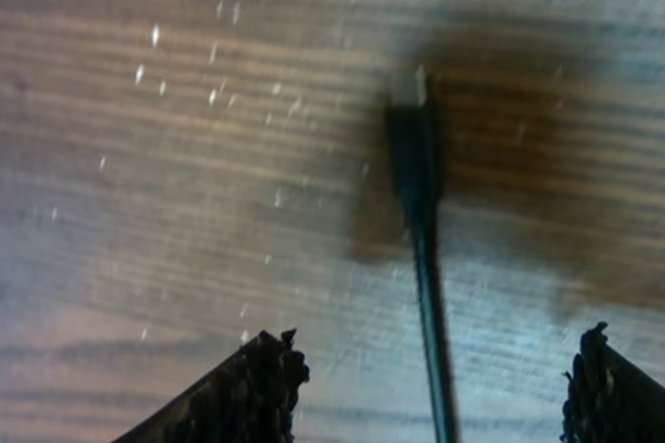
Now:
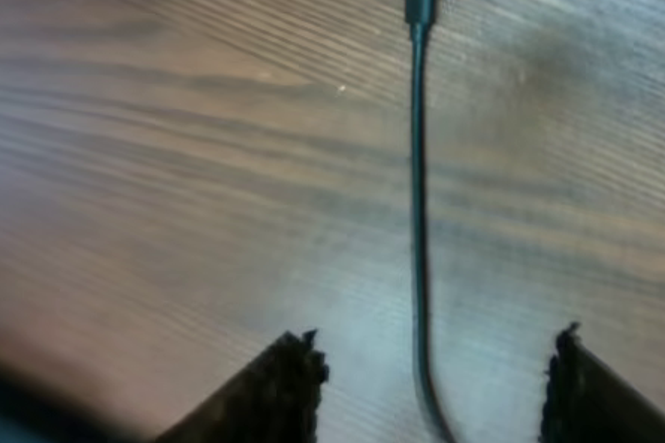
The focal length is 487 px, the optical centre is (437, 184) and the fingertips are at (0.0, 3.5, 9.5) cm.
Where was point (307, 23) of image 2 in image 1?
[175, 264]
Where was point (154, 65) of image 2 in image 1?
[7, 341]
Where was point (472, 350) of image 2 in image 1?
out of view
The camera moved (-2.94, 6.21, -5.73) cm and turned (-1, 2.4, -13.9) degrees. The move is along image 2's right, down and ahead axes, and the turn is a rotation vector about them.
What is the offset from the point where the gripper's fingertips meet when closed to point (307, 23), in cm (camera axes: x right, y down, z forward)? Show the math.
In image 1: (175, 264)
Lens distortion: small
Corrected for the turn = (175, 264) rotated by (1, -2.4, 13.9) degrees = (138, 188)
Shift in x = 138 − 307 = -169 px
Pixels from centre = 138 − 437 = -299 px
Depth = (focal length × move right − pixels from centre × move ahead) ÷ shift = (487 × (-2.94) − (-299) × (-5.73)) ÷ (-169) = (-1431.78 − 1713.27) ÷ (-169) = -3145.05 ÷ (-169) = 18.6 cm
Right of the camera = (x − centre x) × depth ÷ focal length = (307 − 437) × 18.6 ÷ 487 = -5.0 cm
Down from the camera = (y − centre y) × depth ÷ focal length = (23 − 184) × 18.6 ÷ 487 = -6.1 cm
From the fingertips = (right, down, depth) − fingertips = (-5.0, -6.1, 18.6) − (0.0, 3.5, 9.5) = (-5.0, -9.6, 9.1) cm
Between the fingers? no
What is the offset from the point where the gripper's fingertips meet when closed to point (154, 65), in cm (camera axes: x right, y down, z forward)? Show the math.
In image 1: (7, 341)
Lens distortion: small
Corrected for the turn = (7, 341) rotated by (1, -2.4, 13.9) degrees = (-54, 224)
Shift in x = -54 − 154 = -208 px
Pixels from centre = -54 − 437 = -491 px
Depth = (focal length × move right − pixels from centre × move ahead) ÷ shift = (487 × (-2.94) − (-491) × (-5.73)) ÷ (-208) = (-1431.78 − 2813.43) ÷ (-208) = -4245.21 ÷ (-208) = 20.4 cm
Right of the camera ≈ -12.0 cm
Down from the camera ≈ -5.1 cm
From the fingertips = (right, down, depth) − fingertips = (-12.0, -5.1, 20.4) − (0.0, 3.5, 9.5) = (-12.0, -8.6, 10.9) cm
Between the fingers? no
